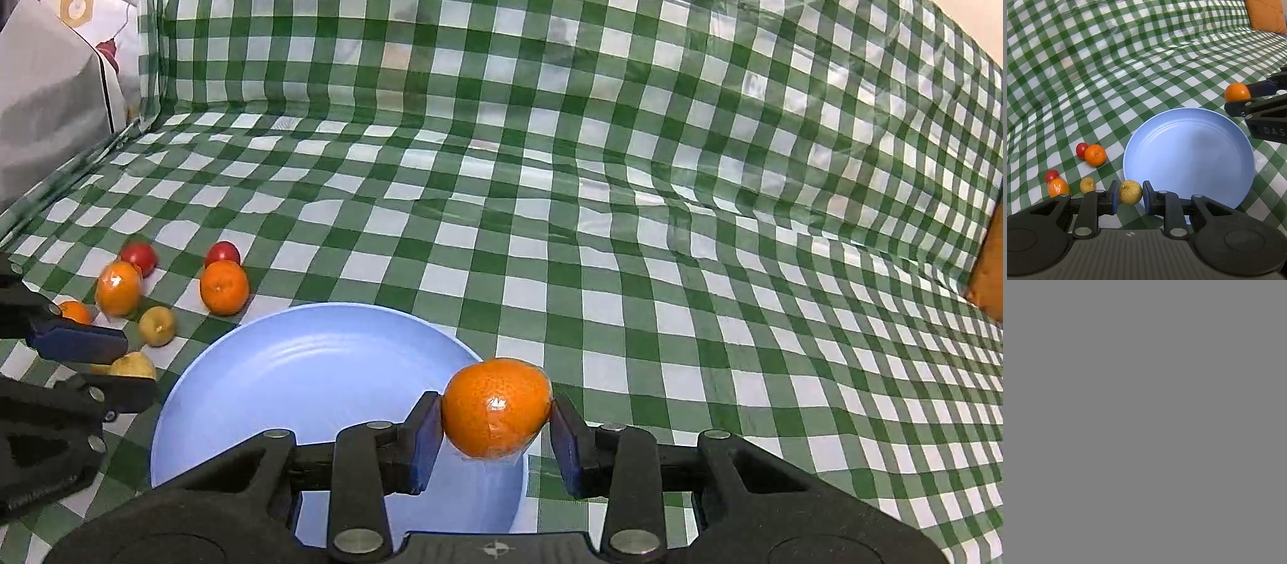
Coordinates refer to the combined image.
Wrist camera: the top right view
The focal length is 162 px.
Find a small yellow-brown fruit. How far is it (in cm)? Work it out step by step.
Pixel: (1130, 192)
Endpoints: (1130, 180), (1130, 205)
Size in pixels = 205 - 180 = 25 px
Real size ≈ 2.3 cm
Distance = focal length * real size / size in pixels = 162 * 2.3 / 25 = 14.9 cm
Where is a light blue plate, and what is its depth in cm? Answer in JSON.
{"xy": [1188, 152], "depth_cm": 24.9}
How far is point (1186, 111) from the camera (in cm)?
27.8
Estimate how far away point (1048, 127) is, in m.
0.391
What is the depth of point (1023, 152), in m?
0.353
